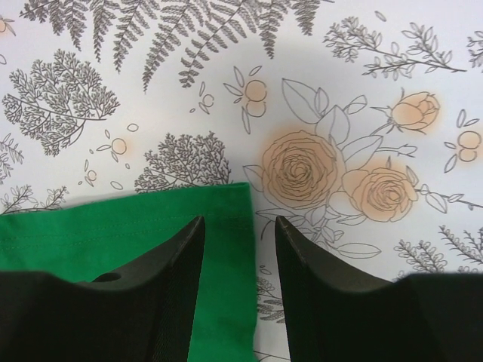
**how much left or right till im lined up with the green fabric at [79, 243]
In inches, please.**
3.8 inches to the left.

